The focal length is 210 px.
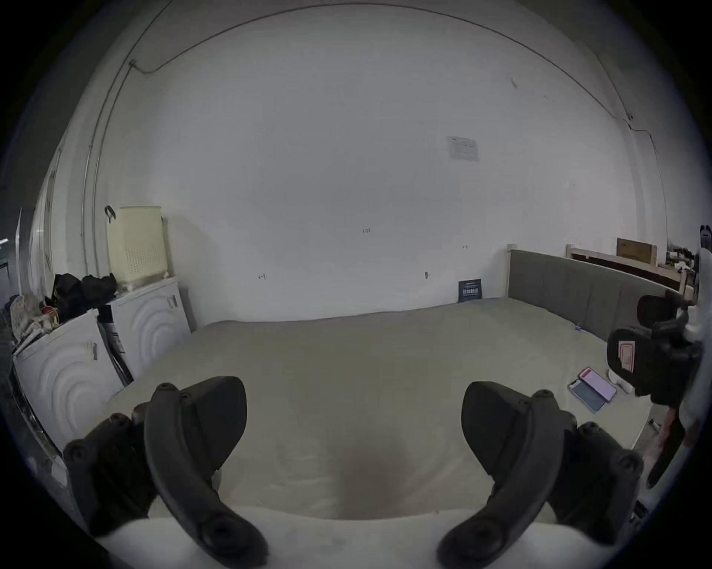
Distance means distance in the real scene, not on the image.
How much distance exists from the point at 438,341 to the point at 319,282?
713 mm

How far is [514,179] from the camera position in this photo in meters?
1.085

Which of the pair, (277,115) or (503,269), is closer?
(277,115)

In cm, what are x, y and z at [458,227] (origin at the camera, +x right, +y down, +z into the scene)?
(61.7, -35.4, 115.3)

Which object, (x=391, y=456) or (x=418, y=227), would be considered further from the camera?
(x=418, y=227)

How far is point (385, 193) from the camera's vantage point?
109.5 centimetres

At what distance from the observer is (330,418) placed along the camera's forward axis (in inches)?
18.31

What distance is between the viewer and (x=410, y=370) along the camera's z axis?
636 mm

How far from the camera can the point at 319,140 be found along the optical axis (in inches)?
39.39

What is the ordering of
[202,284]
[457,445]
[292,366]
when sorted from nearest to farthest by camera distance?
[457,445], [292,366], [202,284]

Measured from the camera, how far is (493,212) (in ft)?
3.732

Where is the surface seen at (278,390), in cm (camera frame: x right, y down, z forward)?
(-24.4, 32.7, 57.6)

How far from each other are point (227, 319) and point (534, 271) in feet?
6.241

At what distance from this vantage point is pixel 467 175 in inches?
42.60

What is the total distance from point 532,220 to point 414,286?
42.39 inches

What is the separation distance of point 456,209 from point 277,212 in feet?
3.445

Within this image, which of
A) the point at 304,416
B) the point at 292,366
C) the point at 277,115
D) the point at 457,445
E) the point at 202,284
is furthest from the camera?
the point at 202,284

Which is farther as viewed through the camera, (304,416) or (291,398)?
(291,398)

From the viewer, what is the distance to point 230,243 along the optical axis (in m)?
1.117

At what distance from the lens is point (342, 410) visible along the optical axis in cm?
49.3

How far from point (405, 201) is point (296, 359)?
3.213ft

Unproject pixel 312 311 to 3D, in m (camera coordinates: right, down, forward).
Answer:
(-0.261, 0.156, 1.224)

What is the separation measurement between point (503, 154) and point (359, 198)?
109.4 centimetres
